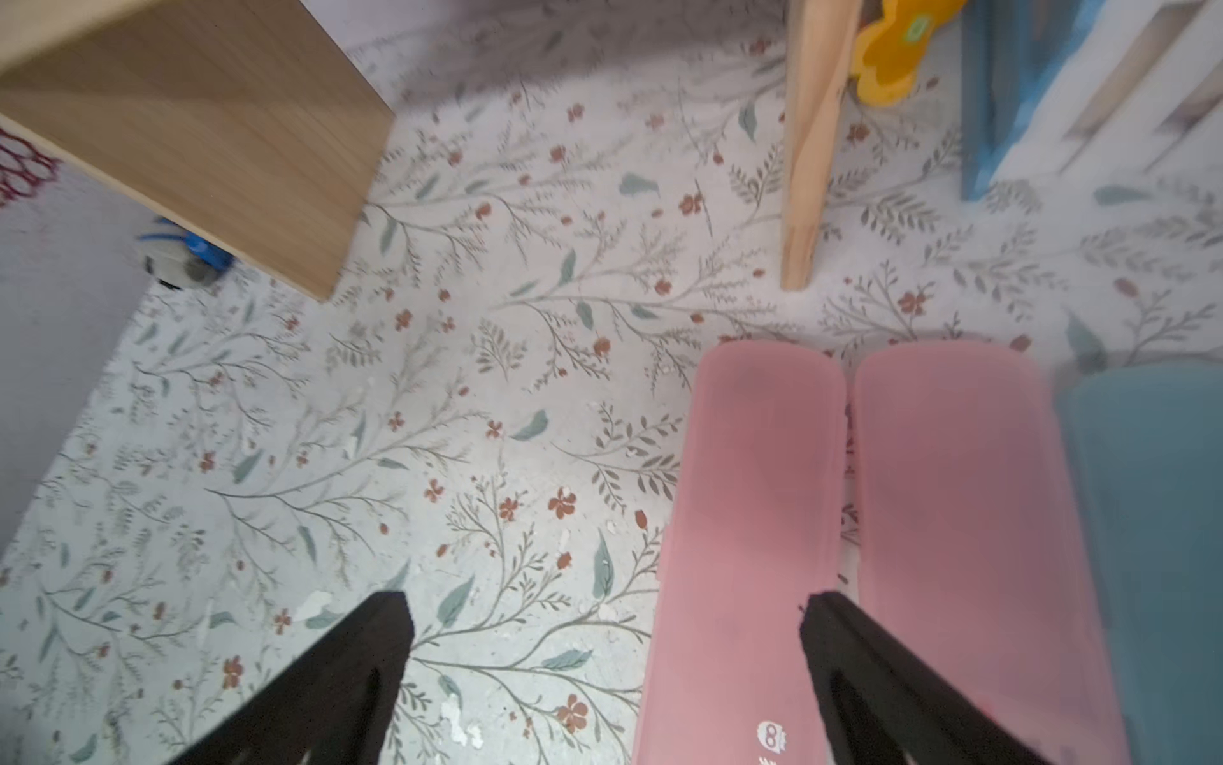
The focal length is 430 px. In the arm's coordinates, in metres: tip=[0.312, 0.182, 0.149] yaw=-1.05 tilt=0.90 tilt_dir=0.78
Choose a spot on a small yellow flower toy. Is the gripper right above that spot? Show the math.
Small yellow flower toy: pixel (889, 46)
Where the gripper would land: (694, 590)
Gap right in the image ≈ 0.136 m
Gap up in the image ≈ 0.268 m
Image right, in the arm's axes = (cos(yaw), sin(yaw)) = (cos(-1.05), sin(-1.05)) = (0.498, -0.867)
Image up, in the arm's axes = (-sin(yaw), cos(yaw)) = (0.867, 0.498)
Move = gap right · image right + gap up · image up = 0.136 · (0.498, -0.867) + 0.268 · (0.867, 0.498) = (0.300, 0.016) m
Goal = tip + move = (0.312, 0.182) + (0.300, 0.016) = (0.612, 0.198) m
Distance to move = √(0.300² + 0.016²) = 0.300 m
Lined up (within 0.02 m)? 0.300 ≥ 0.02, so no
